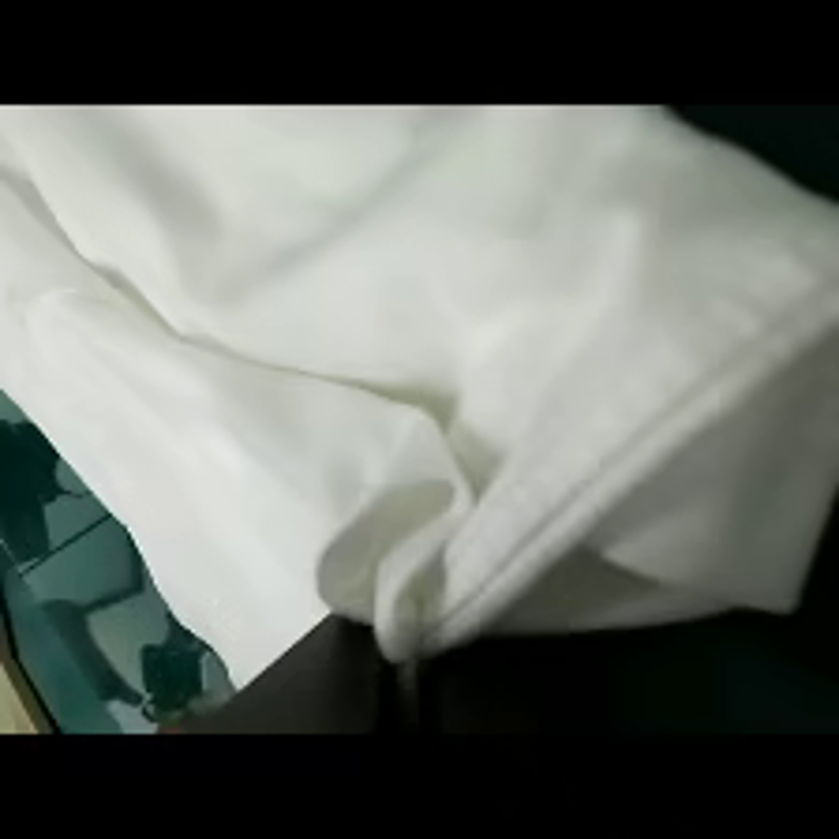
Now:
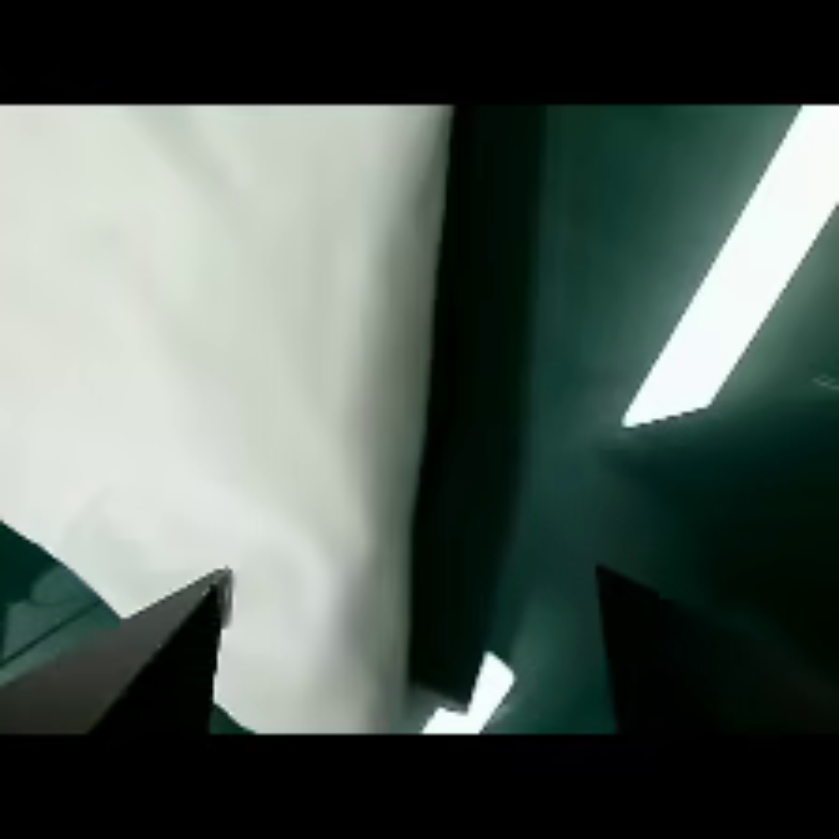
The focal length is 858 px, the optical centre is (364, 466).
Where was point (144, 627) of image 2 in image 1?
on the gripper
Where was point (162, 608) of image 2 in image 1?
on the gripper
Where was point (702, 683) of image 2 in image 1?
on the gripper
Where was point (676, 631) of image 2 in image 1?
on the gripper
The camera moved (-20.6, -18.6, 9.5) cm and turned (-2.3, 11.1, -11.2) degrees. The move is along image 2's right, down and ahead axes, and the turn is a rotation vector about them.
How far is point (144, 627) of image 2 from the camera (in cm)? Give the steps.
Match in image 1: it moves with the camera, so can't triangulate
Depth ≈ 14.0 cm
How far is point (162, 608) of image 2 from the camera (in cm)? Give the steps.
Match in image 1: it moves with the camera, so can't triangulate
Depth ≈ 14.8 cm
